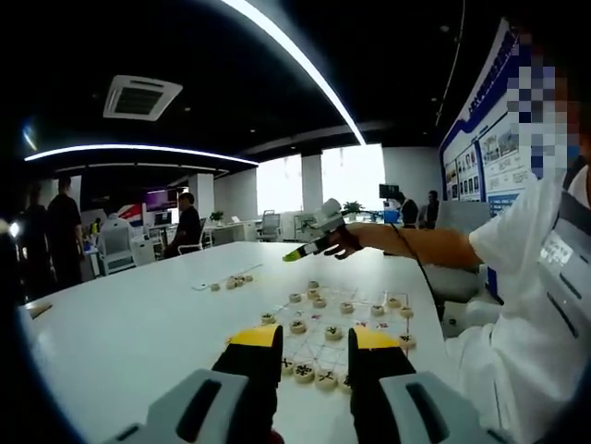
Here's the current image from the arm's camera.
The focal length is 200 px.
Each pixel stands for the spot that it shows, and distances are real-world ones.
A straight line from the spot at (211, 320) to the spot at (440, 340) would be 41 cm long.
A straight line from the spot at (151, 244) to the spot at (303, 81) would be 333 cm long.
A straight line from the spot at (280, 137) to the spot at (224, 296) would be 464 cm long.
When the spot at (224, 296) and the spot at (440, 340) are compared by distance to the camera, the closer is the spot at (440, 340).
The spot at (211, 320) has a depth from the camera of 33 cm.
As far as I can tell, the spot at (376, 220) is 245 cm from the camera.
The estimated depth of the spot at (280, 137) from the camera is 426 cm.
